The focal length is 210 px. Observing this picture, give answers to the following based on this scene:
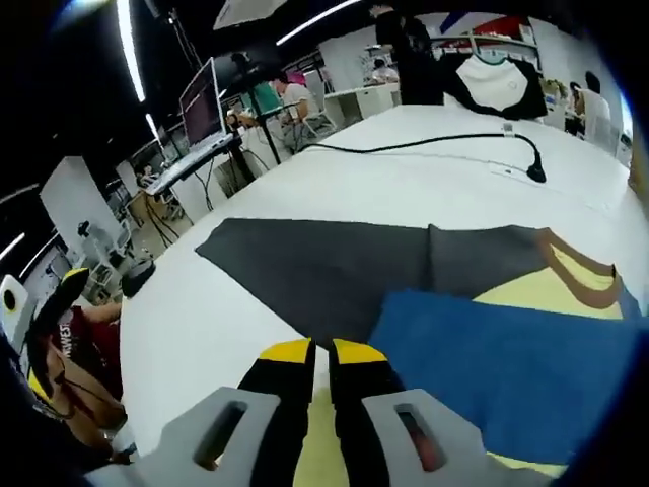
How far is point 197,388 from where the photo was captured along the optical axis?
5.02 inches

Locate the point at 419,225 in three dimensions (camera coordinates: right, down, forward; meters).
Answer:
(0.095, -0.017, 0.195)

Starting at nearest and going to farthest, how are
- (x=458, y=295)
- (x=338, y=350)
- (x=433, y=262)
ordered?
1. (x=338, y=350)
2. (x=458, y=295)
3. (x=433, y=262)

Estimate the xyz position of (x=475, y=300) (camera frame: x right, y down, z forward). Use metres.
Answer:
(0.106, 0.040, 0.117)

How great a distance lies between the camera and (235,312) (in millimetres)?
184

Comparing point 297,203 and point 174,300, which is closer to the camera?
point 174,300

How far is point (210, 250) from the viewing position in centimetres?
28.7

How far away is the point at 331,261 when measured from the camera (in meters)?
0.196

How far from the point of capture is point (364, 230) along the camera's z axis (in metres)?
0.214

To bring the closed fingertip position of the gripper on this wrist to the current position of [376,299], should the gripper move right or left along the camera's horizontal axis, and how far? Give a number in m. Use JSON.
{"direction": "right", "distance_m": 0.029}

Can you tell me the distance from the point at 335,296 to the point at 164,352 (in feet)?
0.649

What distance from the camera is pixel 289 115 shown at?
181.5 centimetres

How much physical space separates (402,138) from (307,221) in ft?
1.033

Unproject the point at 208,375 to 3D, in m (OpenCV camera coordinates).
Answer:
(-0.096, 0.113, 0.136)

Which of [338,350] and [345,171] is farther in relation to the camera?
[345,171]

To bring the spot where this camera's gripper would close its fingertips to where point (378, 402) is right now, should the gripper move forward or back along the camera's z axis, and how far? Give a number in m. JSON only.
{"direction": "back", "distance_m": 0.074}

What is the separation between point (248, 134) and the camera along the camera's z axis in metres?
1.660

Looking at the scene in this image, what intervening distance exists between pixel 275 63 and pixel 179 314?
6.573 feet

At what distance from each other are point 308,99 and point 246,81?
2.218 ft

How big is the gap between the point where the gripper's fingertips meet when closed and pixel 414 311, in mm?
52

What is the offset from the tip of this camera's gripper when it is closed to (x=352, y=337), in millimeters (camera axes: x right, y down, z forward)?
(9, 9, 8)

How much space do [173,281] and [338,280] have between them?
0.250m

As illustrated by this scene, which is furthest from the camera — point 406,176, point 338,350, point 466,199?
point 406,176

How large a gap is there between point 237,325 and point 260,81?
188.0 centimetres

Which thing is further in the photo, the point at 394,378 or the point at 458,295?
the point at 458,295

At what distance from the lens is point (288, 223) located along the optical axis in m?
0.271

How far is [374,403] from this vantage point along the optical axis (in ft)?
0.177
